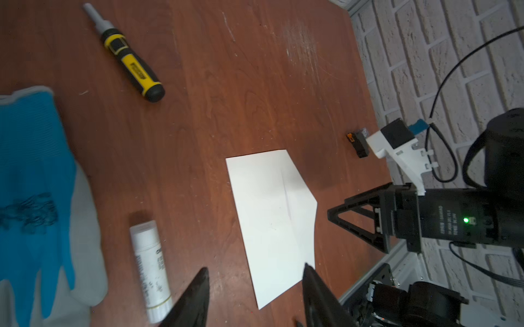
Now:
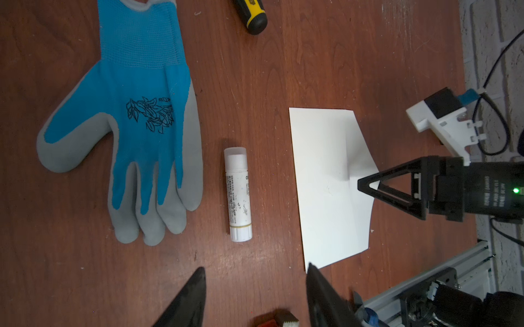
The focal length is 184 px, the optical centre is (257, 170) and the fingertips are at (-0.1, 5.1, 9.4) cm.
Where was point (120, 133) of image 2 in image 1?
out of view
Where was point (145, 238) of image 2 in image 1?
out of view
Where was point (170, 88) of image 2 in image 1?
[50, 182]
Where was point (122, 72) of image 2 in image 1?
out of view
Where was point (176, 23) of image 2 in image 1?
[53, 111]
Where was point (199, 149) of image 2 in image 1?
[96, 237]
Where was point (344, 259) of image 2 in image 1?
[284, 292]
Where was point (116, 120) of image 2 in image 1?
out of view
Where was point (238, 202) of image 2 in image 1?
[149, 282]
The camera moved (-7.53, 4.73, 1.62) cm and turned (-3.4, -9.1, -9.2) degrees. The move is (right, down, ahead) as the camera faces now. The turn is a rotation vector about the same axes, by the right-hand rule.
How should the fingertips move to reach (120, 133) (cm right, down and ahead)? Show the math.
In image 1: out of view, so can't triangulate
Depth ≈ 16.4 cm
Right of the camera ≈ -12.1 cm
Down from the camera ≈ -3.1 cm
From the fingertips = (right, down, depth) − fingertips = (-12.1, -3.1, 16.4) − (-0.1, 5.1, 9.4) = (-12.0, -8.2, 7.0) cm
Between the fingers? no
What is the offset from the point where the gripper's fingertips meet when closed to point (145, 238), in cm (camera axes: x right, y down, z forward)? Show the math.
In image 1: out of view, so can't triangulate
Depth ≈ 16.8 cm
Right of the camera ≈ -10.2 cm
Down from the camera ≈ 5.8 cm
From the fingertips = (right, down, depth) − fingertips = (-10.2, 5.8, 16.8) − (-0.1, 5.1, 9.4) = (-10.1, 0.7, 7.4) cm
Between the fingers? no
